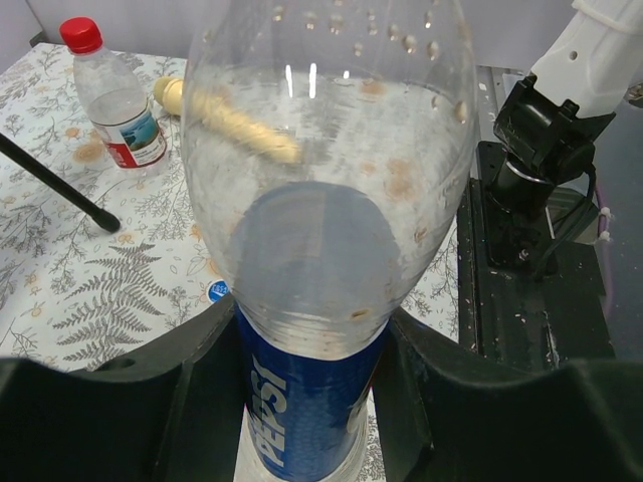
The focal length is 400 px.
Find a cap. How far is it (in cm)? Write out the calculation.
Location: (78, 32)
Endpoints: (65, 43), (97, 27)
Size in the image = √((97 - 65)² + (43 - 27)²) = 36 px
Real size ≈ 3.2 cm
Distance = focal length · real size / size in the image = 400 · 3.2 / 36 = 35.6 cm
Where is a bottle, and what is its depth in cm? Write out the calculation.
Location: (113, 97)
Endpoints: (69, 20), (154, 173)
Size in the image = √((154 - 69)² + (173 - 20)²) = 175 px
Real size ≈ 17.3 cm
Distance = focal length · real size / size in the image = 400 · 17.3 / 175 = 39.5 cm
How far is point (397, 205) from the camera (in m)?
0.07
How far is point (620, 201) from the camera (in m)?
0.47
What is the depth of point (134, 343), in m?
0.36
